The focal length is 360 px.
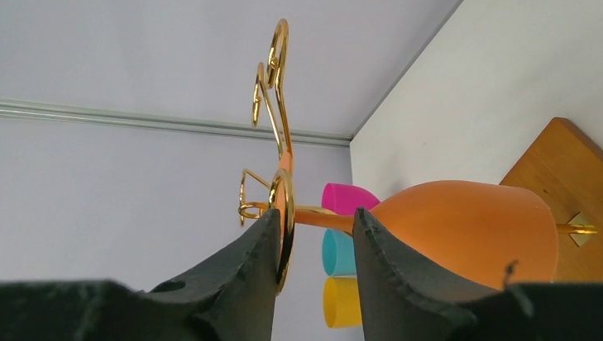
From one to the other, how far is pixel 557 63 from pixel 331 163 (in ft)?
2.206

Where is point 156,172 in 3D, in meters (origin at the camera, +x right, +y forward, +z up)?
(-0.361, 0.913, -0.006)

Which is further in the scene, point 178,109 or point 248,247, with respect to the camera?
point 178,109

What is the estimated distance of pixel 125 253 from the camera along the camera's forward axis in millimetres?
826

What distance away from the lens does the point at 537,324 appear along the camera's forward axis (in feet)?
0.099

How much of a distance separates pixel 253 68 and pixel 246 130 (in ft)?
0.800

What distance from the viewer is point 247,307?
0.079 m

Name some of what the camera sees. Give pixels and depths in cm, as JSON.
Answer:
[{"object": "orange bowl", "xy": [466, 227], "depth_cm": 18.9}]

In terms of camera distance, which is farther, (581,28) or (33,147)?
(33,147)

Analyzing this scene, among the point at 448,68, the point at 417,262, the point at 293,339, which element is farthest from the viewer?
the point at 293,339

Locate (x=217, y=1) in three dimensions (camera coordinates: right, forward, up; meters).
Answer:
(-0.145, 0.623, 0.292)

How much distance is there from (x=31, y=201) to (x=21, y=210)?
2.7 cm

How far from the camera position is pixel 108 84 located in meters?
0.838

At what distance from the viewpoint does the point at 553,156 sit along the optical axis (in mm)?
364

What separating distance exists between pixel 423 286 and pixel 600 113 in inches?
15.49

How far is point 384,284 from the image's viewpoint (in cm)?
8.0

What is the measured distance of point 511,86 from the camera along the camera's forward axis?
456 millimetres

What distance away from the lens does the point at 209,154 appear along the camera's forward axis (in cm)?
95.6
